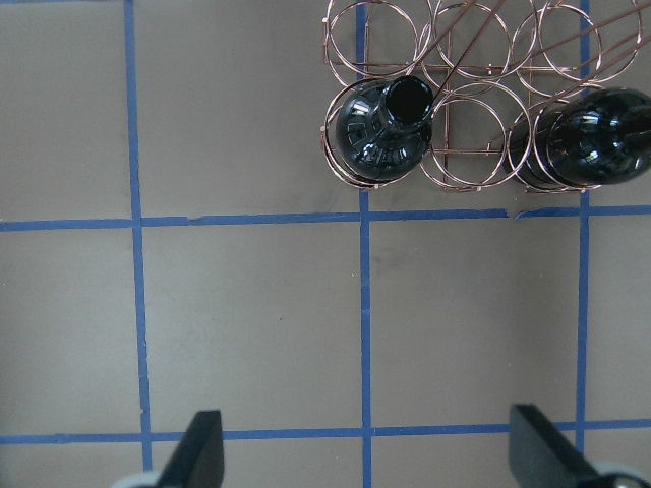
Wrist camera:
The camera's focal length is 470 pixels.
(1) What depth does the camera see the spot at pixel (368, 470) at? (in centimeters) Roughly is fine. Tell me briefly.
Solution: Estimated at 52 cm.
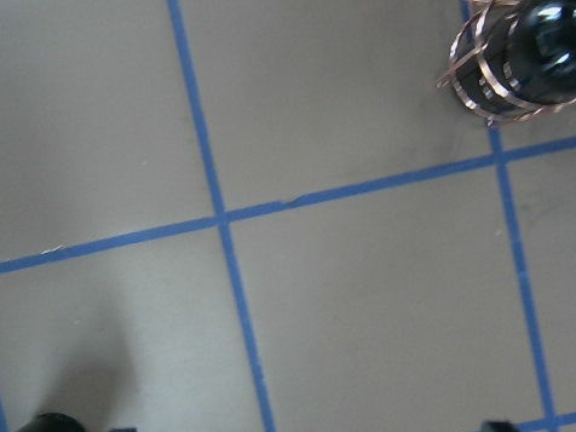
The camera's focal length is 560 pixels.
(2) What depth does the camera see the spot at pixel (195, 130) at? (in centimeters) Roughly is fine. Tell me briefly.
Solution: Estimated at 49 cm.
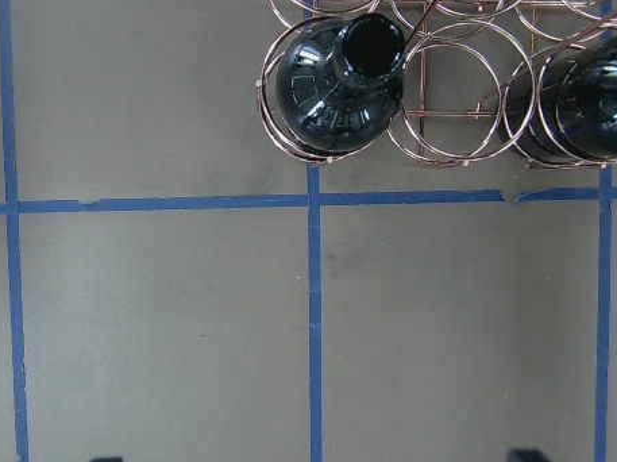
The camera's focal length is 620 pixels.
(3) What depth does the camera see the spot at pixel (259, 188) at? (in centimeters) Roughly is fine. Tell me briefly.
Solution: Estimated at 50 cm.
